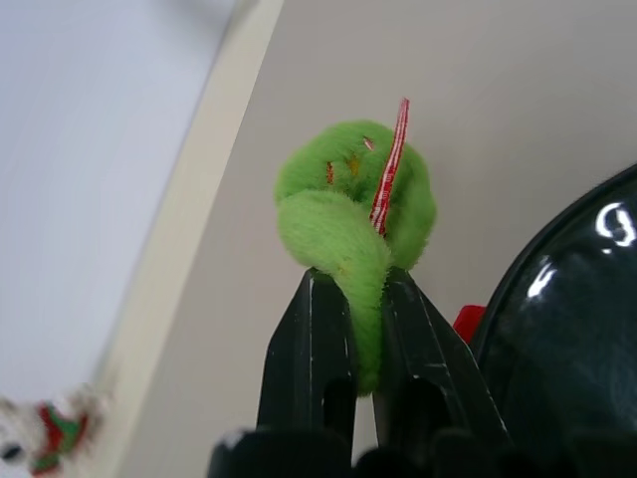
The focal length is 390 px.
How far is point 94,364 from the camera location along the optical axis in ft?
1.809

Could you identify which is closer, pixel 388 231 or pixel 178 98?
pixel 388 231

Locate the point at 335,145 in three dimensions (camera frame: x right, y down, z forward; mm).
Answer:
(5, -24, 100)

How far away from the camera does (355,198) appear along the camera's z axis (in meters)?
0.099

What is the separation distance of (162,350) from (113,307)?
0.701 feet

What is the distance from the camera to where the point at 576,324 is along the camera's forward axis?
11.9cm

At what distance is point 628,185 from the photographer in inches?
4.77

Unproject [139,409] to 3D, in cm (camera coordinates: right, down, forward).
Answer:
(-17.8, 16.8, 39.2)

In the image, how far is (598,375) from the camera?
0.111 meters

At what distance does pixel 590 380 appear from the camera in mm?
112

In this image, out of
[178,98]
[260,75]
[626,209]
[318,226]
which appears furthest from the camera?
[178,98]

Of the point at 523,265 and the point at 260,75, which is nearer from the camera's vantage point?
the point at 523,265

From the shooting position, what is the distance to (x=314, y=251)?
0.271 feet

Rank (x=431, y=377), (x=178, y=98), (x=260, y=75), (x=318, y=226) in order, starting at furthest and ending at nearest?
(x=178, y=98)
(x=260, y=75)
(x=318, y=226)
(x=431, y=377)

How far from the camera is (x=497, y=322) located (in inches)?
5.32

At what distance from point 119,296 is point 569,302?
1.880 ft

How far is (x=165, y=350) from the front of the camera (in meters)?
0.388

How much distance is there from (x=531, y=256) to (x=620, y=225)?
0.088 ft

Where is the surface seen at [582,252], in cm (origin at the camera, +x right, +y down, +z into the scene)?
(8.5, 0.3, 12.5)

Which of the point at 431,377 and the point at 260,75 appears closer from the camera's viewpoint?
the point at 431,377

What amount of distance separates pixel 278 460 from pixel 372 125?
0.080 metres

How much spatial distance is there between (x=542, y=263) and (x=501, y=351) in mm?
33

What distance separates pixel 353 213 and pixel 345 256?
0.012 meters
